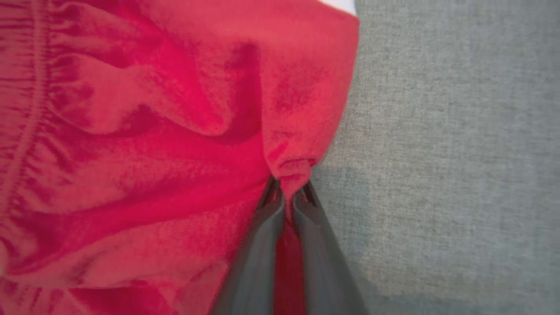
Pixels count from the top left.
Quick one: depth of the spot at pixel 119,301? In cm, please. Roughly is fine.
Roughly 10cm.
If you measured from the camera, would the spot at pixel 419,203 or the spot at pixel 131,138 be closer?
The spot at pixel 419,203.
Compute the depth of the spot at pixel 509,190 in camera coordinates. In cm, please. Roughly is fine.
Roughly 9cm.
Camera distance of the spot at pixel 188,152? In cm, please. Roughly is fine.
Roughly 11cm.
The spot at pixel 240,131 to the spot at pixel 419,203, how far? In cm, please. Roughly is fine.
Roughly 9cm.
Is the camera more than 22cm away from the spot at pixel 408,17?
No.
